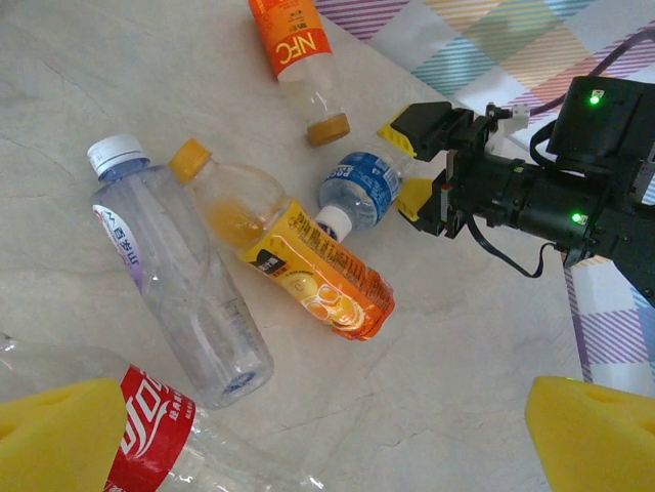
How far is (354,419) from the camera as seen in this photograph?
1.162 feet

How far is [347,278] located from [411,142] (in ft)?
0.44

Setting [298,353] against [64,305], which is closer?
[64,305]

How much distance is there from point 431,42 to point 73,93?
0.43 meters

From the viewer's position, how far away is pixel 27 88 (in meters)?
0.26

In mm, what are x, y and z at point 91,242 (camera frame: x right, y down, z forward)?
(-151, -3, 262)

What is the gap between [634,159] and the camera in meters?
0.28

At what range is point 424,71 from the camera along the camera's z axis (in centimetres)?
57.1

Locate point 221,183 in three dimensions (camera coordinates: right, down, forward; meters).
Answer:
(-0.071, -0.045, 0.287)

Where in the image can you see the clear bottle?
(173, 276)

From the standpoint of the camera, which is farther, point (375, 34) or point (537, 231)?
point (375, 34)

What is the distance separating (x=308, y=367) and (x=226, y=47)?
0.984 ft

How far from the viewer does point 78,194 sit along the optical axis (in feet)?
0.87

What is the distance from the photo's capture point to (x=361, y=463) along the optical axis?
1.136 feet

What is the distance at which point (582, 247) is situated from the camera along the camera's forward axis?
300 mm

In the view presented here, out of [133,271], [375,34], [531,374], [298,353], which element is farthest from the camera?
[531,374]

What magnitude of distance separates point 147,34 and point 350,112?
0.727 feet

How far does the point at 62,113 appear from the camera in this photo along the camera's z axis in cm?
27.2
